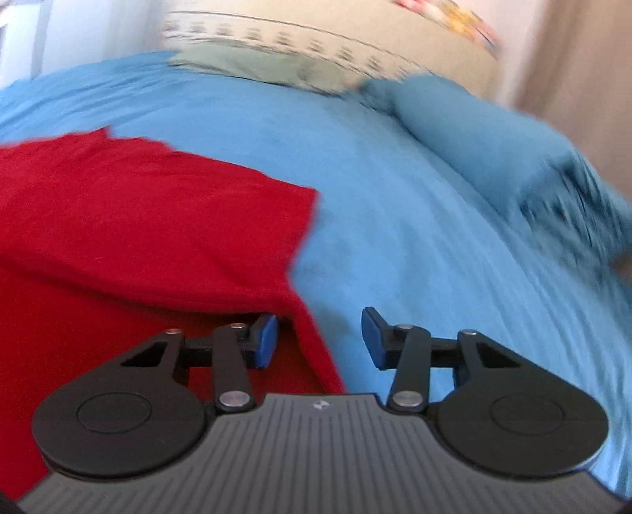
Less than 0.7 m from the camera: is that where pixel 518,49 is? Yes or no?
No.

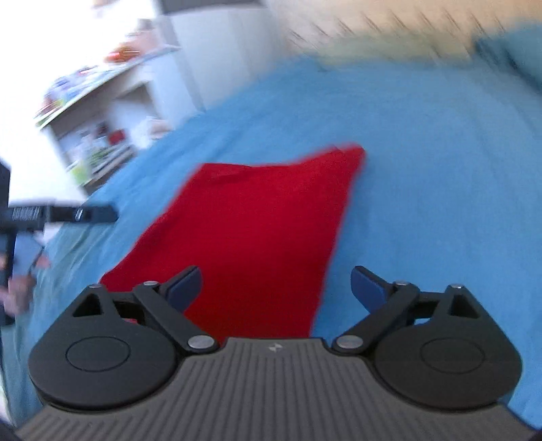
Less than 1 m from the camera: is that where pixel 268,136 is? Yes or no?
Yes.

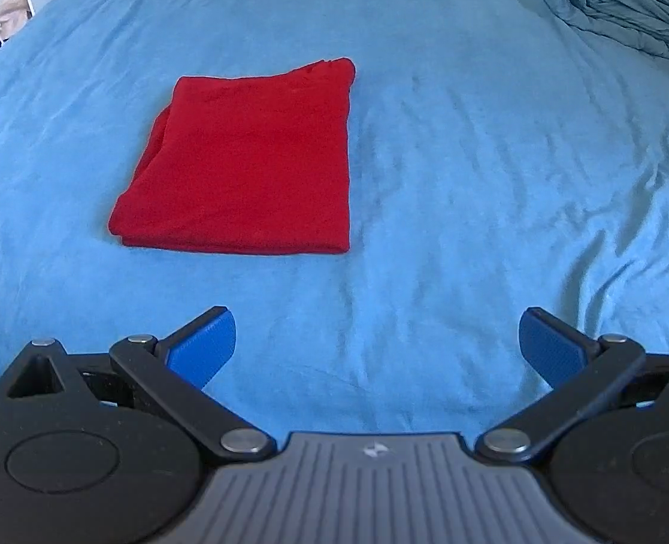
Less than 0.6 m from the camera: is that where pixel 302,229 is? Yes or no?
Yes.

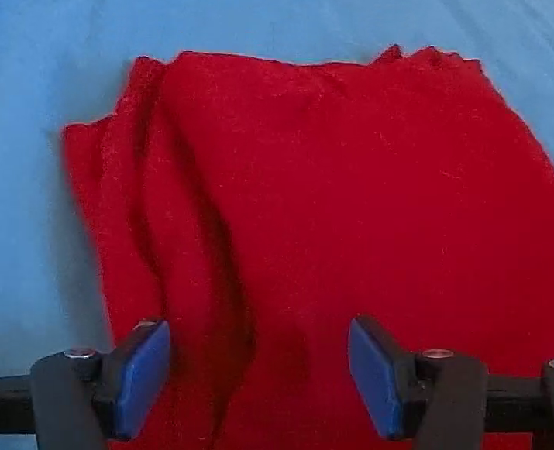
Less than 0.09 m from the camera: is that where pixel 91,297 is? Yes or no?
No.

